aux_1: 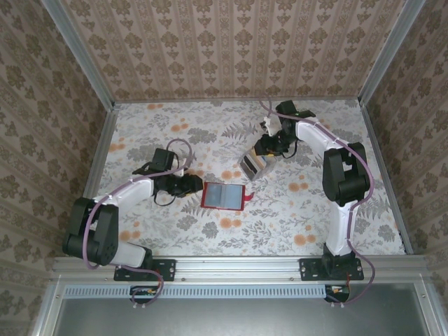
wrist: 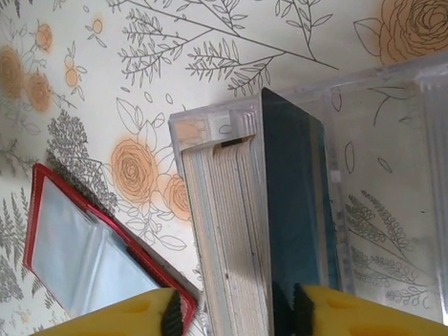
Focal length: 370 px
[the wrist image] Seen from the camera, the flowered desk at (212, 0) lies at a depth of 173 mm.
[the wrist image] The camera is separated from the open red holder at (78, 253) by 261 mm.
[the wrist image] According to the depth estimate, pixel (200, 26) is 179 mm from the camera.
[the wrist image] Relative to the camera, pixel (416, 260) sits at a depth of 143 mm.
